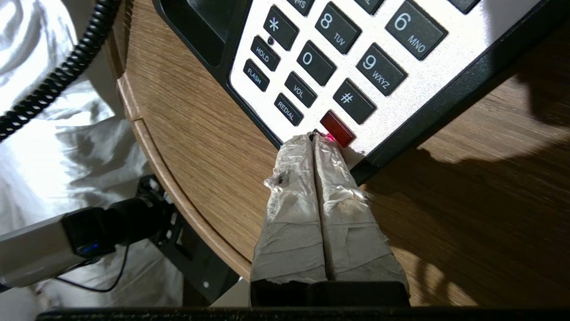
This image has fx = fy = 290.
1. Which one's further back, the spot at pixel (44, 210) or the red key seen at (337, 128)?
spot at pixel (44, 210)
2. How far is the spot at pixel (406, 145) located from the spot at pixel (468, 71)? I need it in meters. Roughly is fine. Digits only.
0.03
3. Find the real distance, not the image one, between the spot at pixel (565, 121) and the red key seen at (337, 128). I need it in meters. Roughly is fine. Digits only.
0.08
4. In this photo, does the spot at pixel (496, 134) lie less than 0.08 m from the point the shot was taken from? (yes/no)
No
